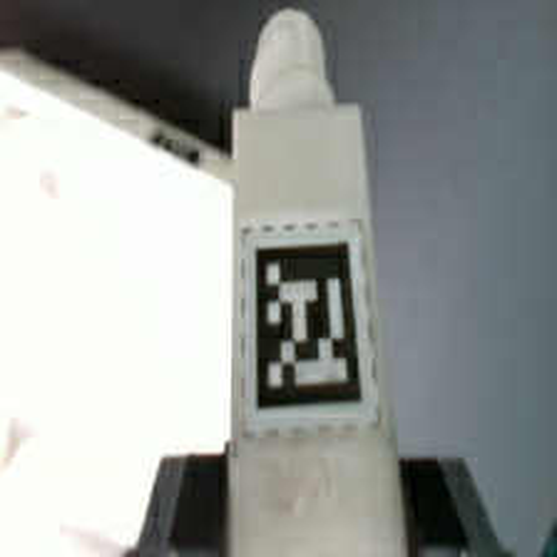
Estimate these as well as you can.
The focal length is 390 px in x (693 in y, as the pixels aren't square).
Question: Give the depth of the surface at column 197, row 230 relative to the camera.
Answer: 8.0 inches

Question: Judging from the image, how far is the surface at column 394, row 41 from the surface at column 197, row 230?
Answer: 4.4 inches

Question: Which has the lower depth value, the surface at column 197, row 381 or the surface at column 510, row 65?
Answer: the surface at column 510, row 65

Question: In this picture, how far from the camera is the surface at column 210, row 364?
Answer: 8.8 inches

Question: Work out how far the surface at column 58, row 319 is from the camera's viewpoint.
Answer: 8.4 inches

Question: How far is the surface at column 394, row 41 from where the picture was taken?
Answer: 7.5 inches

